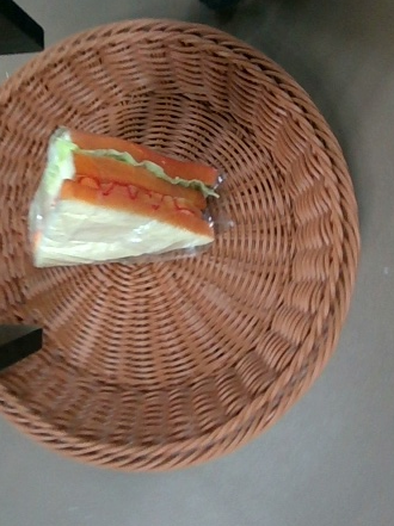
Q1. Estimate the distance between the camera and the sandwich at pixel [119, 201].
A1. Around 24.3 cm.

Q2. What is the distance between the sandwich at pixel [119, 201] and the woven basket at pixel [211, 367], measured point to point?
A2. It comes to 14.4 cm.

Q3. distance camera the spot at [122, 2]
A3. About 35.7 cm from the camera.

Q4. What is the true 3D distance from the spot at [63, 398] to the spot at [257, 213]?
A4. Around 18.7 cm, point to point.

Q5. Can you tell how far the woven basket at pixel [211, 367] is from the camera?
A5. I'd say 32.8 cm.

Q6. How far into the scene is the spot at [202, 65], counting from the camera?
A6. I'd say 30.1 cm.

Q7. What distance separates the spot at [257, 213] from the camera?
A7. The camera is 31.8 cm from the spot at [257, 213].

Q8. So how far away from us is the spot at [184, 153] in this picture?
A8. The depth is 32.8 cm.

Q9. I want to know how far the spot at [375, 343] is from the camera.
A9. I'd say 31.3 cm.

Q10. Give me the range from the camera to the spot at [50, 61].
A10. That's 31.2 cm.

